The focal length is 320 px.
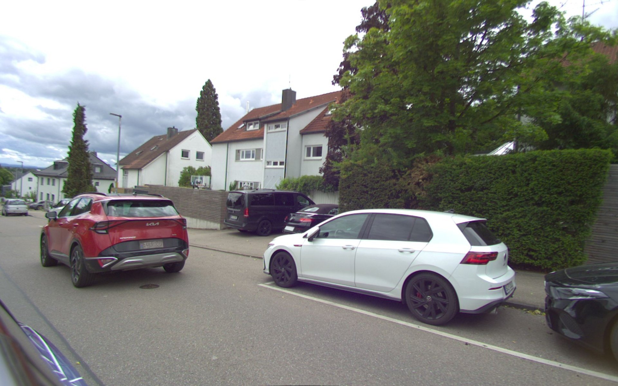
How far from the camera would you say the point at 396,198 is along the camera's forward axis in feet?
30.3

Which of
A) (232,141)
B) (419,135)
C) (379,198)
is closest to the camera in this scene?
(379,198)

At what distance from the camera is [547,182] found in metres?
6.50

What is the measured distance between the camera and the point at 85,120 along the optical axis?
39885mm

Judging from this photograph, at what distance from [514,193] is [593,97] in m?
6.49

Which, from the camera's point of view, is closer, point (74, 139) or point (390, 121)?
point (390, 121)

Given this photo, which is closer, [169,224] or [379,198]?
[169,224]

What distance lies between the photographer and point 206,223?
542cm

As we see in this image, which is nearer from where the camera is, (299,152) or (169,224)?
(169,224)

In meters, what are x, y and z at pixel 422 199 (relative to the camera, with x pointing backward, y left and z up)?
(-8.94, -3.28, -0.21)

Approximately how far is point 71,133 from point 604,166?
47.4m

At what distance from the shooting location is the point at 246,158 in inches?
1122

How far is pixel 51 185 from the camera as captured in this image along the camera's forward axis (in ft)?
192

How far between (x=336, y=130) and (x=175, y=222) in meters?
12.0

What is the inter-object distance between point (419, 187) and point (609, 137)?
6797 mm

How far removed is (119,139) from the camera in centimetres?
1771

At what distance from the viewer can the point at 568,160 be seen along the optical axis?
6.32m

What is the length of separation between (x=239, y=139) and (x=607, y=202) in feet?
84.3

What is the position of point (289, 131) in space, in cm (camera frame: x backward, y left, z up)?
(-2214, 103, 405)

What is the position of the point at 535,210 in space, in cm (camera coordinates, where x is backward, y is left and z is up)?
(-671, -483, -38)

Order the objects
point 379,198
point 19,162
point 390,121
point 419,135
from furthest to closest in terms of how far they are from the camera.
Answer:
1. point 19,162
2. point 390,121
3. point 419,135
4. point 379,198

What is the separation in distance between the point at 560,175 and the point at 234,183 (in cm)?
2561

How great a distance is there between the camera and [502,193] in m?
7.03
